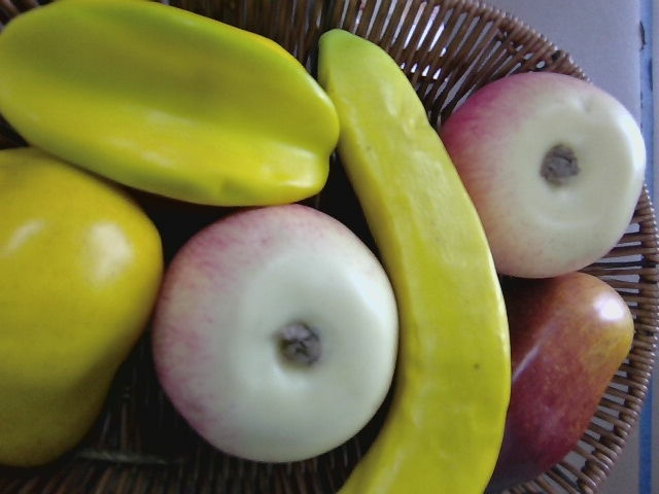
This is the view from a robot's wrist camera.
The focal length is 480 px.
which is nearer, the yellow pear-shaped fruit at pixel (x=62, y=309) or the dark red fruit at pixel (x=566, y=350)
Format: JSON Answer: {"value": "yellow pear-shaped fruit"}
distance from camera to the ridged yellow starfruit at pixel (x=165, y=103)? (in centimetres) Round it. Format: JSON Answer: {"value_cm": 13}
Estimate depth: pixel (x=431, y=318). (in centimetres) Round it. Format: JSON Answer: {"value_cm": 15}
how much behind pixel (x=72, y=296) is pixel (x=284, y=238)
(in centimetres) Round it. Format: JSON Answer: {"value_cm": 2}
